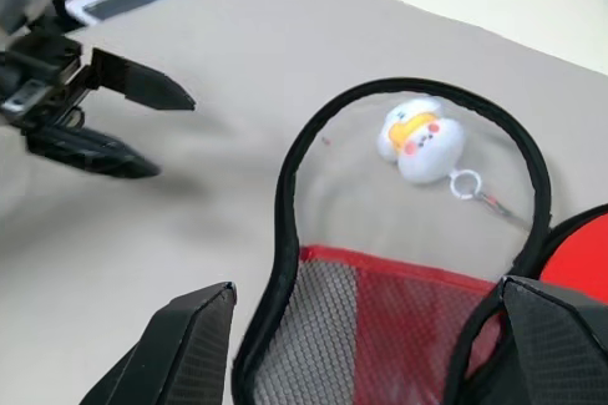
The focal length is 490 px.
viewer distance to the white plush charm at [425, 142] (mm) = 342
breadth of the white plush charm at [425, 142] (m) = 0.06
